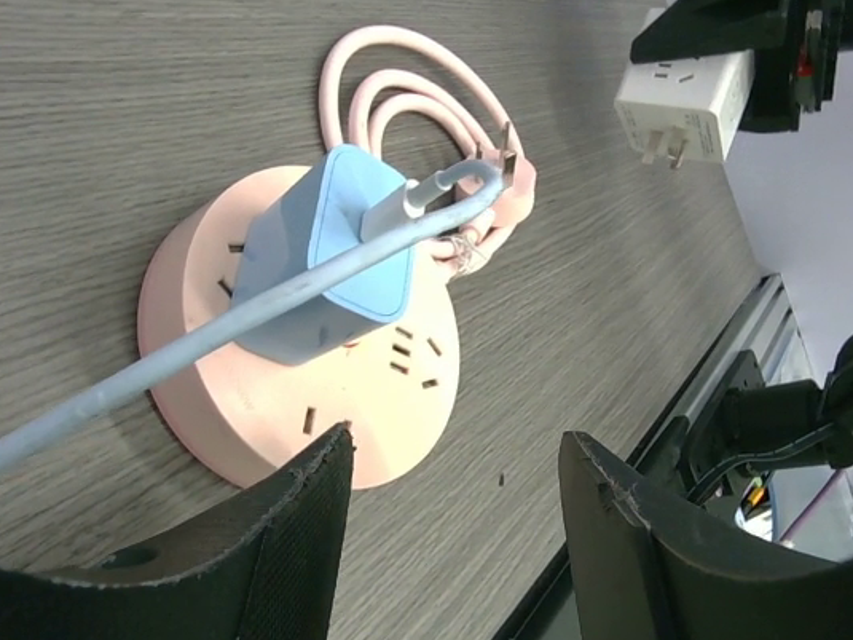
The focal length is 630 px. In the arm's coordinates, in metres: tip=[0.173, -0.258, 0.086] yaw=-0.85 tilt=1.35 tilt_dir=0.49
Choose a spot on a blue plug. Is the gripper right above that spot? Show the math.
Blue plug: pixel (287, 243)
Spot straight below the gripper: (290, 485)
Gap right in the picture: about -0.043 m
Gap up in the picture: about 0.042 m
Picture right, in the arm's axes = (cos(yaw), sin(yaw)) = (cos(-0.85), sin(-0.85)) = (0.660, -0.751)
Picture up, in the arm's axes = (-sin(yaw), cos(yaw)) = (0.751, 0.660)
Move = gap right * picture right + gap up * picture up = -0.043 * (0.660, -0.751) + 0.042 * (0.751, 0.660) = (0.003, 0.060) m
Goal = tip + move = (0.173, -0.258) + (0.003, 0.060) = (0.176, -0.198) m
Distance to move = sqrt(0.003^2 + 0.060^2) = 0.060 m
Lined up (within 0.02 m)? 0.060 >= 0.02, so no
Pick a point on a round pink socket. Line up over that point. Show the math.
Round pink socket: pixel (306, 402)
Spot straight below the gripper: (290, 485)
Gap right in the picture: about -0.015 m, after correcting for the viewing angle (in raw pixels, the point is right of the landing spot)
Gap up in the picture: about 0.017 m
Picture right, in the arm's axes = (cos(yaw), sin(yaw)) = (cos(-0.85), sin(-0.85)) = (0.660, -0.751)
Picture up, in the arm's axes = (-sin(yaw), cos(yaw)) = (0.751, 0.660)
Move = gap right * picture right + gap up * picture up = -0.015 * (0.660, -0.751) + 0.017 * (0.751, 0.660) = (0.003, 0.022) m
Goal = tip + move = (0.173, -0.258) + (0.003, 0.022) = (0.176, -0.236) m
Distance to move = sqrt(0.003^2 + 0.022^2) = 0.022 m
Lined up before the move (within 0.02 m)? 0.022 >= 0.02, so no
